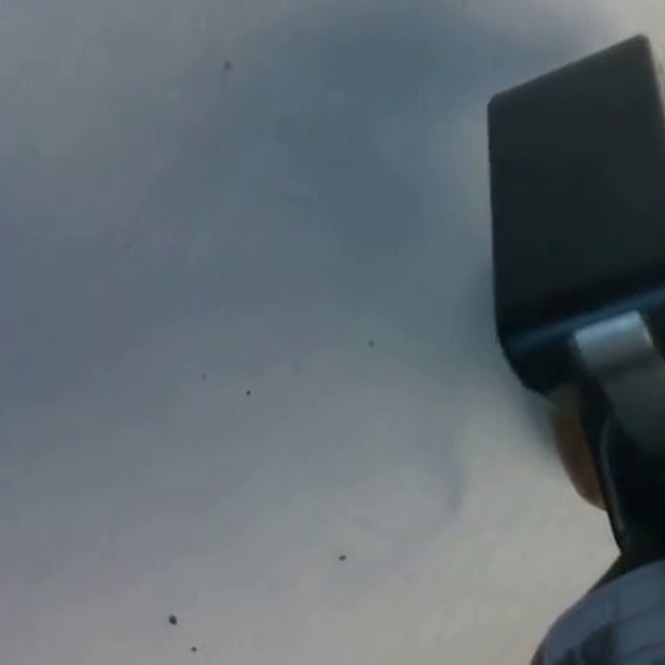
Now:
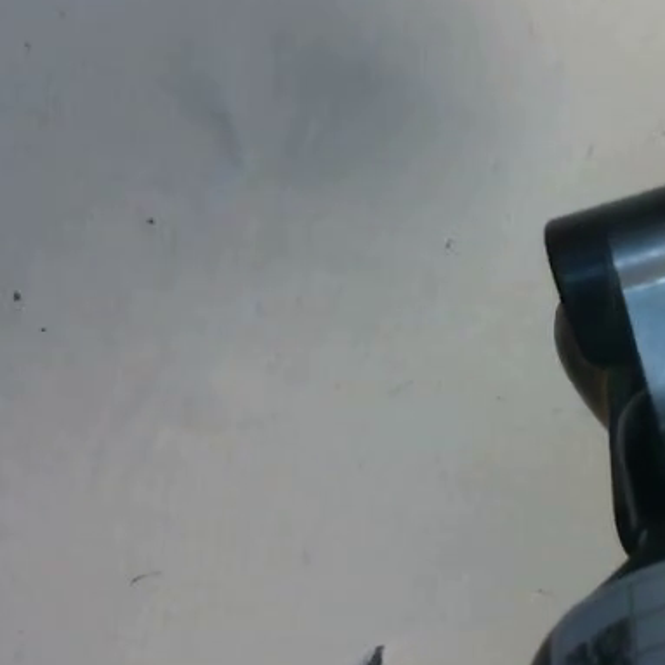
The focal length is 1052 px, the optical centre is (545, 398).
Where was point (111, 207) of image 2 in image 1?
[303, 544]
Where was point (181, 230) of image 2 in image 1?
[373, 567]
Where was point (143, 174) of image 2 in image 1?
[347, 516]
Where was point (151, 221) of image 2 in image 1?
[343, 558]
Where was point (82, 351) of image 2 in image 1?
out of view
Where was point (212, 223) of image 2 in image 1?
[410, 562]
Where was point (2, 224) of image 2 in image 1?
[176, 554]
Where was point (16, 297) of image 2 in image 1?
[172, 619]
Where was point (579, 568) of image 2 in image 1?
out of view
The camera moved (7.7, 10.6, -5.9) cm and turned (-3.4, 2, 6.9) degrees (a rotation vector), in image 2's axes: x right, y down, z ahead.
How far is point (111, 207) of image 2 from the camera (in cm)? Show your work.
Same point in image 1: (303, 544)
Lens distortion: small
With the camera's turn undone = (303, 544) rotated by (3.4, -2, -6.9) degrees = (282, 512)
Shift in y = 512 - 207 = 305 px
Pixels from centre = 512 - 398 = 114 px
Depth = (focal length * move down - pixels from centre * move ahead) / shift = (1052 * 10.6 - 114 * (-5.9)) / 305 = (11151.2 - (-672.6)) / 305 = 11823.8 / 305 = 38.8 cm
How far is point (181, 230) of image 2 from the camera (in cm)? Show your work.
Same point in image 1: (373, 567)
Lens distortion: small
With the camera's turn undone = (373, 567) rotated by (3.4, -2, -6.9) degrees = (355, 526)
Shift in y = 526 - 230 = 296 px
Pixels from centre = 526 - 398 = 128 px
Depth = (focal length * move down - pixels from centre * move ahead) / shift = (1052 * 10.6 - 128 * (-5.9)) / 296 = (11151.2 - (-755.2)) / 296 = 11906.4 / 296 = 40.2 cm
